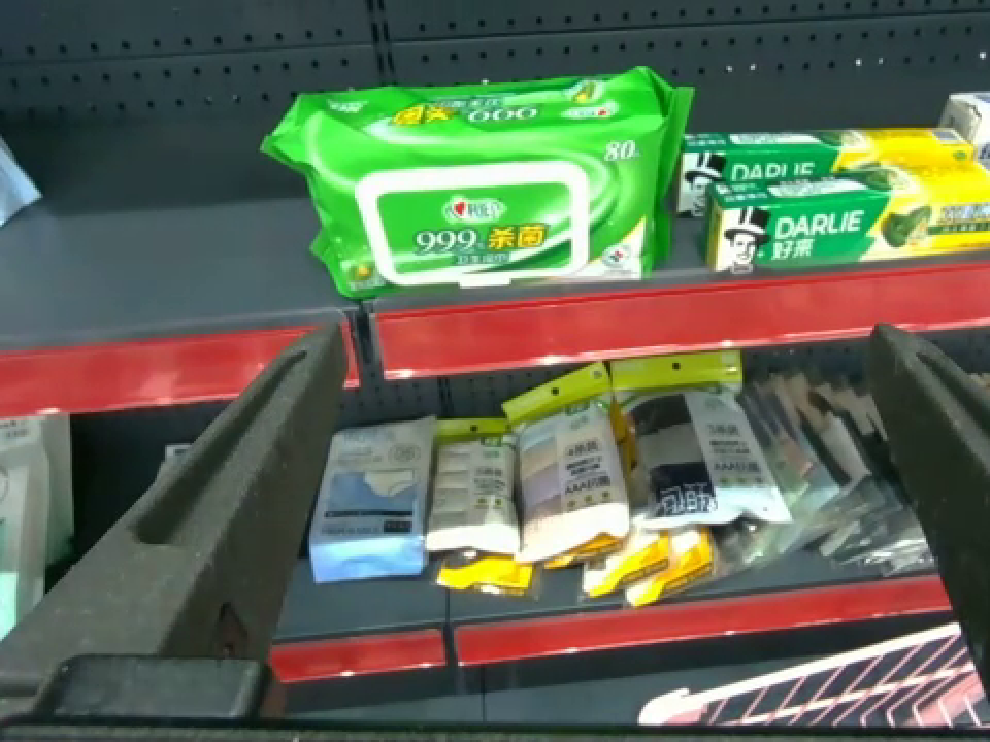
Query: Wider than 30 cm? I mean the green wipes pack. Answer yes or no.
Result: no
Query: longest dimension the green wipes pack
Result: That's around 20 cm.
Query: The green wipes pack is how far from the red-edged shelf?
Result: The distance is about 24 cm.
